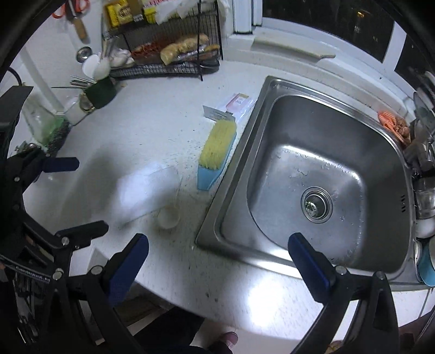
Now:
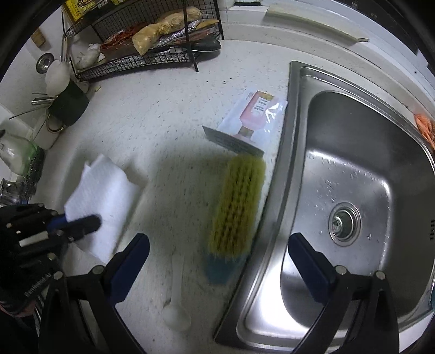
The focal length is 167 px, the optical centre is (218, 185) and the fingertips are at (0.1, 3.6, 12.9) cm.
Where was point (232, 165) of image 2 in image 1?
[217, 124]
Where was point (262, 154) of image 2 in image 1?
[235, 120]
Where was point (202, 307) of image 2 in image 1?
[190, 212]
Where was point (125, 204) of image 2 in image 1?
[141, 147]
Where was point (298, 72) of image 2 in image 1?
[269, 82]
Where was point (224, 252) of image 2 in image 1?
[208, 162]
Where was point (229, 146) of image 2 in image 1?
[217, 119]
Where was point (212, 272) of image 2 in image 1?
[200, 184]
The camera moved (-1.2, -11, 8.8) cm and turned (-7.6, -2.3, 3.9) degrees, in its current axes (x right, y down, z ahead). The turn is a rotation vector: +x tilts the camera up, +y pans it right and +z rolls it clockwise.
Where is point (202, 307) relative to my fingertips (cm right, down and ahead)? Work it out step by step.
Same point in image 1: (190, 212)
Lens distortion: too large to triangulate
Depth: about 13.0 cm
Right of the camera: about -1.6 cm
Down from the camera: about 12.0 cm
From the fingertips = (right, down, depth) - fingertips = (-1.6, 12.0, 13.0) - (0.1, 3.6, 12.9) = (-1.7, 8.4, 0.1) cm
Between the fingers? no
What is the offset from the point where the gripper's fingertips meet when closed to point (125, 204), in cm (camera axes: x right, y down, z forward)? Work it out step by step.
Same point in image 1: (141, 147)
Lens distortion: too large to triangulate
Depth: about 14.8 cm
Right of the camera: about -9.4 cm
Down from the camera: about 1.9 cm
From the fingertips = (right, down, depth) - fingertips = (-9.4, 1.9, 14.8) - (0.1, 3.6, 12.9) = (-9.5, -1.7, 1.9) cm
Between the fingers? no
